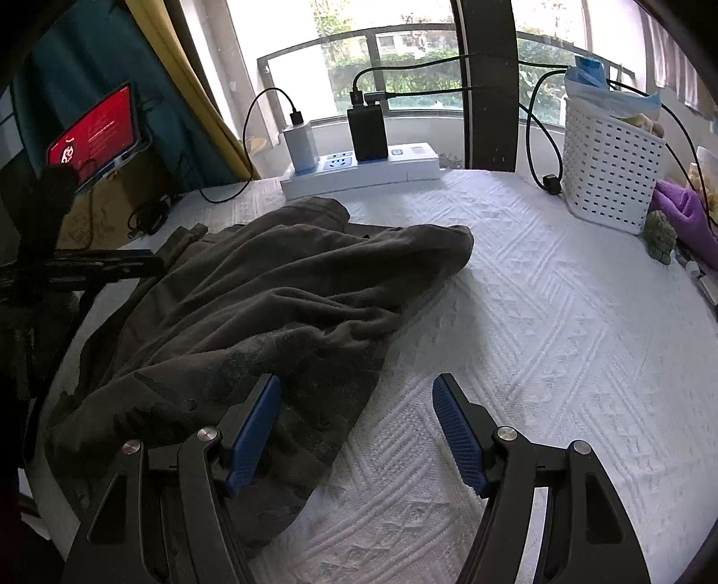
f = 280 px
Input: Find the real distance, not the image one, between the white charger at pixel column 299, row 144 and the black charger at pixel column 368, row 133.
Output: 8.2 centimeters
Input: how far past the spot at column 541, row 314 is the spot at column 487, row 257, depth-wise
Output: 4.2 centimeters
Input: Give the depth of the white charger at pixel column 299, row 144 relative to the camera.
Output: 27.8 centimeters
